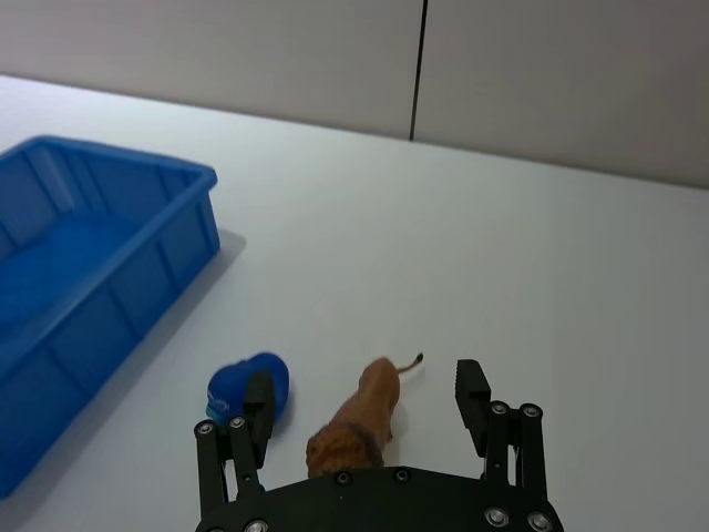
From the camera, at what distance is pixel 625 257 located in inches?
14.19

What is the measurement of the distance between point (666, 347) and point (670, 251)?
0.377ft

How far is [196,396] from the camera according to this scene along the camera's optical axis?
0.882ft

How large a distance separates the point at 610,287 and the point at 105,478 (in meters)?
0.361

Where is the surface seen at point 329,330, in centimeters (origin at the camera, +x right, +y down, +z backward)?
(-1.6, 4.5, -30.6)

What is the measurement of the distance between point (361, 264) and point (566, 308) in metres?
0.158

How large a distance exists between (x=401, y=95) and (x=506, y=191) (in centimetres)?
16.0

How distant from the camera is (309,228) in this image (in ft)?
1.282

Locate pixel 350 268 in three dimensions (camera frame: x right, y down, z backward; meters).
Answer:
(-0.002, 0.002, -0.352)

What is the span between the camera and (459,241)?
0.376m

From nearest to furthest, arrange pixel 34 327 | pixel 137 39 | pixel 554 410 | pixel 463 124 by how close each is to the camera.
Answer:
pixel 34 327, pixel 554 410, pixel 463 124, pixel 137 39

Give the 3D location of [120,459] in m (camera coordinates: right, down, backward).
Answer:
(-0.129, 0.107, -0.240)

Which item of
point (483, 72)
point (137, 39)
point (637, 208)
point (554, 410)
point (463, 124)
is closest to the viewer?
point (554, 410)

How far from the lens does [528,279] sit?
34.1 centimetres

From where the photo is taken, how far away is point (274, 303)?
325 mm

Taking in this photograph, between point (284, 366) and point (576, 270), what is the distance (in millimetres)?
244

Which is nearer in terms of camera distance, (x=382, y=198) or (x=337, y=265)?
(x=337, y=265)

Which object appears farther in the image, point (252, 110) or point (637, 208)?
point (252, 110)

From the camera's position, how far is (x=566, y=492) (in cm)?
22.7

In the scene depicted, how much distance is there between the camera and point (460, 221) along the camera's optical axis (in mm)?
398

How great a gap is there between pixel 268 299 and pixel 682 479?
10.76 inches

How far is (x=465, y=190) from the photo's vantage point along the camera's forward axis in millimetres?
434
